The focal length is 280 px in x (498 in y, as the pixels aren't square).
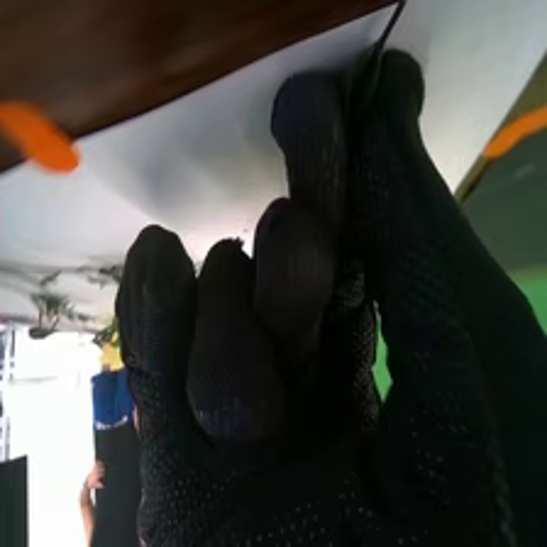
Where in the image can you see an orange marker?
(40,137)

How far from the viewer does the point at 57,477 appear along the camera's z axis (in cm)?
228.8

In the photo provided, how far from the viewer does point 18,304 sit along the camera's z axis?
19.2 centimetres

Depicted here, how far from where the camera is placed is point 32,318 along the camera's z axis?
0.224 metres

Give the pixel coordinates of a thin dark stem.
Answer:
(391,25)
